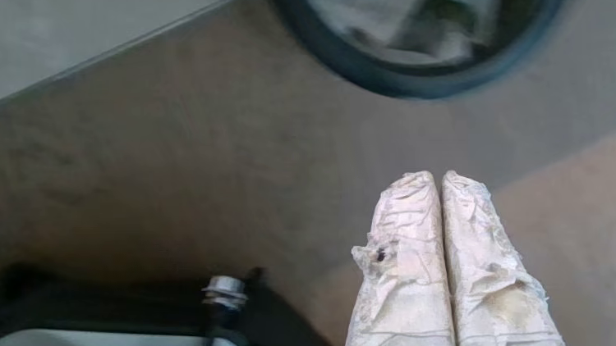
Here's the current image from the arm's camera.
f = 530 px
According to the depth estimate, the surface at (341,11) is 422 millimeters from the camera.
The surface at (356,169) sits 708 millimeters from the camera.
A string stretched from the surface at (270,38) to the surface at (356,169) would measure 195 millimeters.
